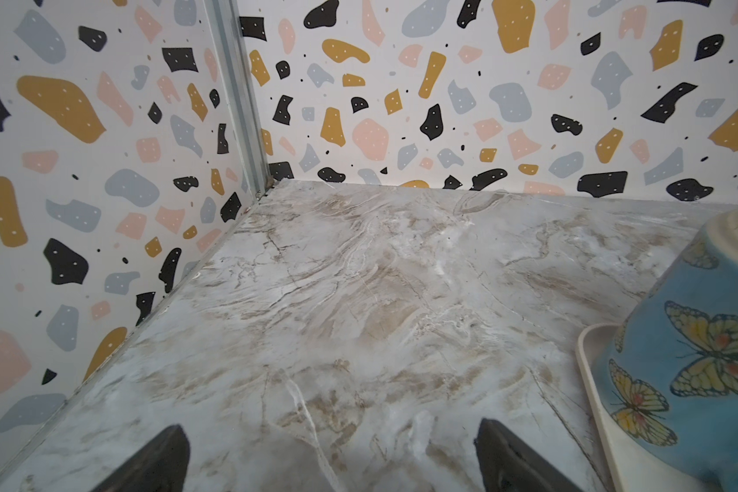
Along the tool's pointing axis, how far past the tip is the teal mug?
4.7 cm
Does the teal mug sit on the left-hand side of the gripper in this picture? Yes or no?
No
